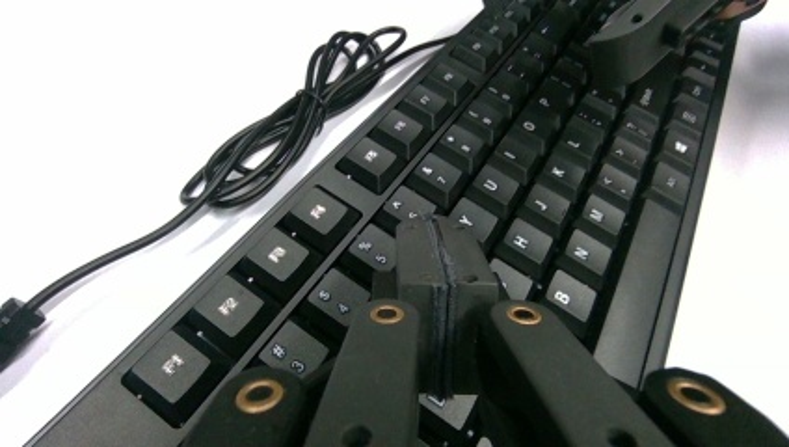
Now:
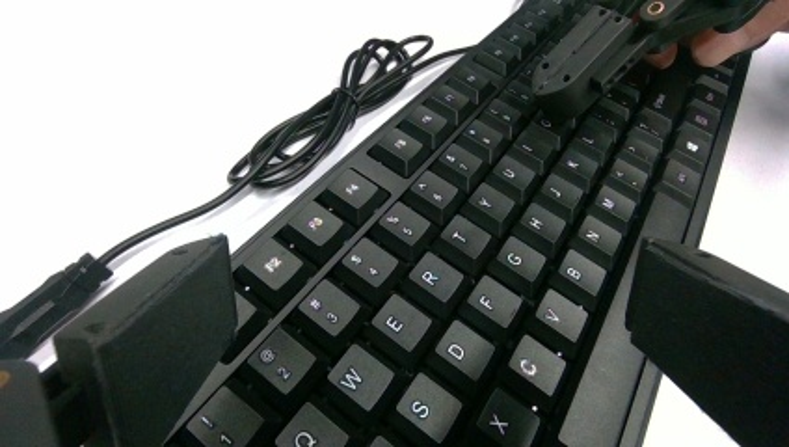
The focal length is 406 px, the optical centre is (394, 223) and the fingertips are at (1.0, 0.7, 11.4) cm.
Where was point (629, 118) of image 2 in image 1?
[616, 116]
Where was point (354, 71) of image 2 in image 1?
[320, 69]
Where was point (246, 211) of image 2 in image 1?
[203, 234]
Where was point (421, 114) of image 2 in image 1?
[394, 120]
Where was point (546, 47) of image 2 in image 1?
[528, 39]
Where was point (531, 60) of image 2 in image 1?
[512, 53]
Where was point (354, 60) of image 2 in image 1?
[320, 56]
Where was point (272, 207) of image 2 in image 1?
[232, 229]
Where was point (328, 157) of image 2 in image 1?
[294, 168]
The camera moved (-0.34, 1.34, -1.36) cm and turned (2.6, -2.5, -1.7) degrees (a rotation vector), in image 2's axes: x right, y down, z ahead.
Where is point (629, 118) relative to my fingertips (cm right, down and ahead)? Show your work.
Match in image 1: (616, 116)
Lens distortion: small
With the camera's turn undone = (616, 116) rotated by (-2.6, 2.5, 1.7) degrees = (640, 140)
Parallax in y = 140 - 118 = 22 px
Pixels from centre = 140 - 223 = -83 px
Depth = (focal length * move down - pixels from centre * move ahead) / parallax = (406 * 1.34 - (-83) * (-1.36)) / 22 = (544.04 - 112.88) / 22 = 431.16 / 22 = 19.6 cm
Right of the camera ≈ 11.5 cm
Down from the camera ≈ -5.1 cm
Offset = (right, down, depth) - fingertips = (11.5, -5.1, 19.6) - (1.0, 0.7, 11.4) = (10.5, -5.8, 8.2) cm
Between the fingers? no
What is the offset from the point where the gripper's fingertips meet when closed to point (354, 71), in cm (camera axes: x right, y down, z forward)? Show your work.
Match in image 1: (320, 69)
Lens distortion: small
With the camera's turn undone = (320, 69) rotated by (-2.6, 2.5, 1.7) degrees = (343, 89)
Parallax in y = 89 - 71 = 18 px
Pixels from centre = 89 - 223 = -134 px
Depth = (focal length * move down - pixels from centre * move ahead) / parallax = (406 * 1.34 - (-134) * (-1.36)) / 18 = (544.04 - 182.24) / 18 = 361.8 / 18 = 20.1 cm
Right of the camera = (x - centre x) * depth / focal length = (354 - 394) * 20.1 / 406 = -2.0 cm
Down from the camera = (y - centre y) * depth / focal length = (71 - 223) * 20.1 / 406 = -7.5 cm
Offset = (right, down, depth) - fingertips = (-2.0, -7.5, 20.1) - (1.0, 0.7, 11.4) = (-3.0, -8.2, 8.7) cm
Between the fingers? no
